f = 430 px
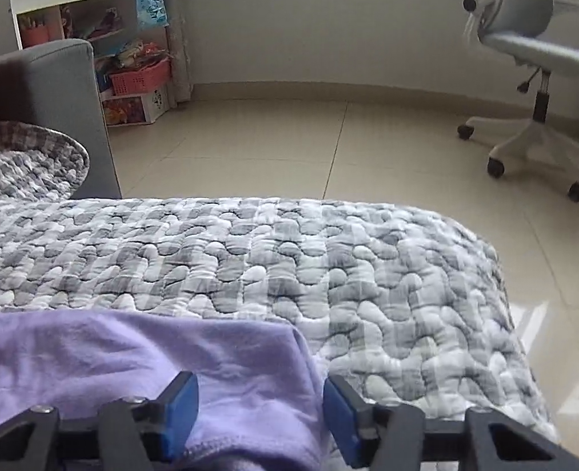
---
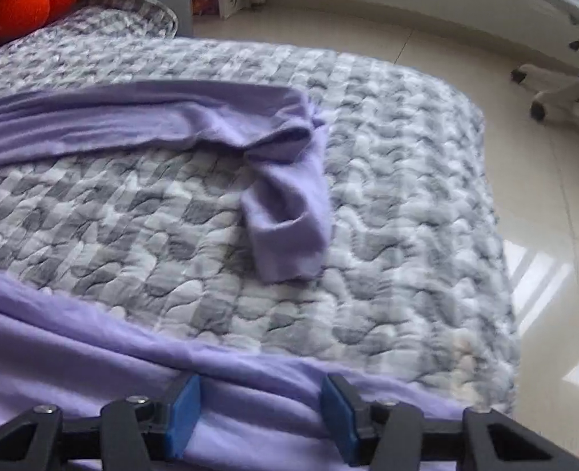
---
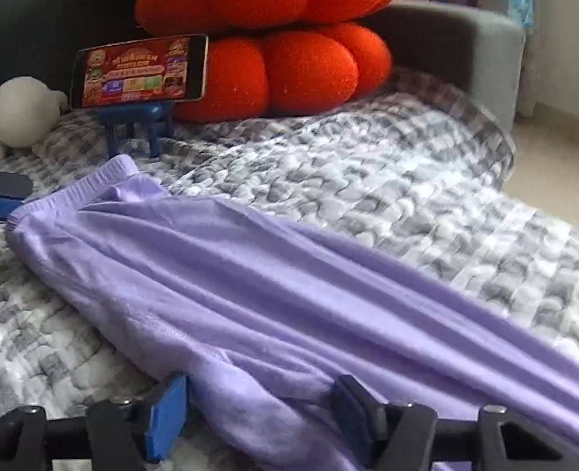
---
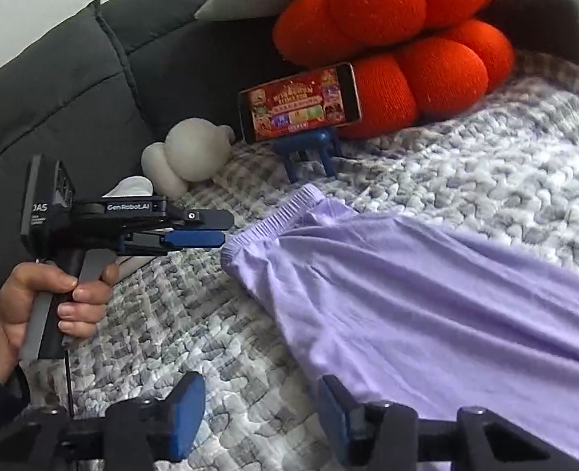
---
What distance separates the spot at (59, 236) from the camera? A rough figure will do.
That's 0.3 metres.
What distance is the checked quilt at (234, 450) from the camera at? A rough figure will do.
It's 0.2 metres away.
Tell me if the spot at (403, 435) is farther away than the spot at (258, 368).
No
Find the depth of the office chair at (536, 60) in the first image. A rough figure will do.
Looks like 1.1 metres.
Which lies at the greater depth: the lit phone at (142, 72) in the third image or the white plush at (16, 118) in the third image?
Probably the white plush.
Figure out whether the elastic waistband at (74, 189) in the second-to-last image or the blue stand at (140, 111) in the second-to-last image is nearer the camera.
That would be the elastic waistband.
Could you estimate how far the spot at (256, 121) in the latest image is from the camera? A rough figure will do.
0.5 metres from the camera.
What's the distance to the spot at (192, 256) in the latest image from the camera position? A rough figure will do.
I'd say 0.5 metres.
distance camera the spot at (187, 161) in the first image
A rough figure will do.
The depth is 1.4 metres.
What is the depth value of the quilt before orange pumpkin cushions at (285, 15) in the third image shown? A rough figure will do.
The camera is 0.4 metres from the quilt before orange pumpkin cushions at (285, 15) in the third image shown.
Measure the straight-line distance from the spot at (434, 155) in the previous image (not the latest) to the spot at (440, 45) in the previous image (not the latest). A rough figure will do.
approx 0.2 metres
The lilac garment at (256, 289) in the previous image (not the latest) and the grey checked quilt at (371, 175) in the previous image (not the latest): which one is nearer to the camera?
The lilac garment is the nearer one.
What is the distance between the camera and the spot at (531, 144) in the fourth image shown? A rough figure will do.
It's 0.4 metres away.
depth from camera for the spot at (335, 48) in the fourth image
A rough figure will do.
0.5 metres, roughly.
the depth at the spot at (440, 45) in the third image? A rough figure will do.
0.5 metres, roughly.
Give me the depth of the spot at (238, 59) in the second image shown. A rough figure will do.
The spot at (238, 59) in the second image shown sits about 0.4 metres away.
